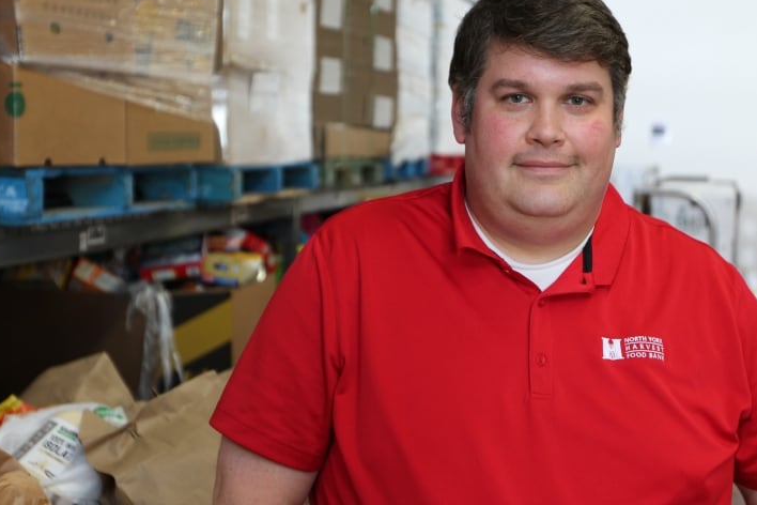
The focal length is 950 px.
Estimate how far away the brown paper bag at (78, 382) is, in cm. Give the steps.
Edge pixels: (20, 396), (135, 401)
Real span ≈ 32.0 cm
Span in pixels = √((135 - 20)² + (401 - 396)²) = 115 px
Distance from the camera = focal length × real span / span in pixels = 950 × 32.0 / 115 = 264.3 cm
